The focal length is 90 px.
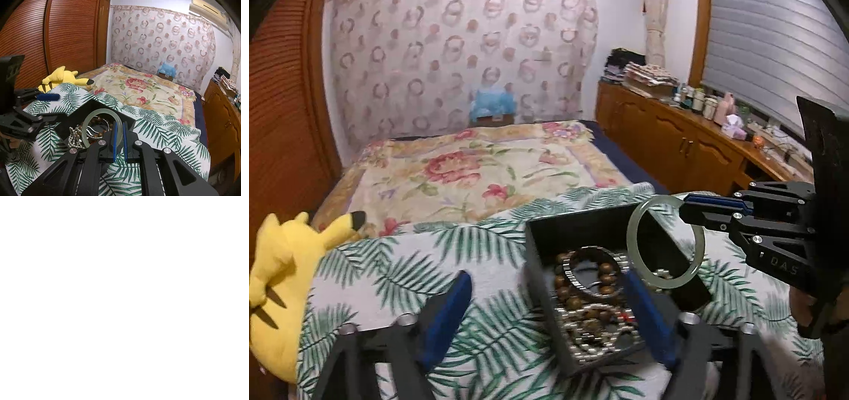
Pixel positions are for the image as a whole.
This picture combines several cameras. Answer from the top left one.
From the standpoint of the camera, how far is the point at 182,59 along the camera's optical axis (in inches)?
54.28

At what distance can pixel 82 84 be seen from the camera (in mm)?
720

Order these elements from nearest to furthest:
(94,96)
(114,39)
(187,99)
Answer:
1. (94,96)
2. (187,99)
3. (114,39)

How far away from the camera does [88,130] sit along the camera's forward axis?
21.6 cm

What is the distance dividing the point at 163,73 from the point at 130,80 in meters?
0.92

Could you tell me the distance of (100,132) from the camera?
212 millimetres

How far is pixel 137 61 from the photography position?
1.88 metres

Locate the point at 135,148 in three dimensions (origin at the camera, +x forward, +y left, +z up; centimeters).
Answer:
(7.4, -1.4, -4.1)

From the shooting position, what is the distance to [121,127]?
12.2cm

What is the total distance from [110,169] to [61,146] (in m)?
0.13

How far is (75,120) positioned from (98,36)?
4.264 ft

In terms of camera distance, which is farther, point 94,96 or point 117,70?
point 117,70

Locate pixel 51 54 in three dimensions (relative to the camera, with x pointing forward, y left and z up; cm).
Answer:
(64.4, 67.8, 46.7)

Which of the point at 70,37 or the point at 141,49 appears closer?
the point at 70,37

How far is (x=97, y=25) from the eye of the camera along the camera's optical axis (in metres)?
0.94

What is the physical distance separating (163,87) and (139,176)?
1063mm

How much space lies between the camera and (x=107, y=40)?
189.5cm
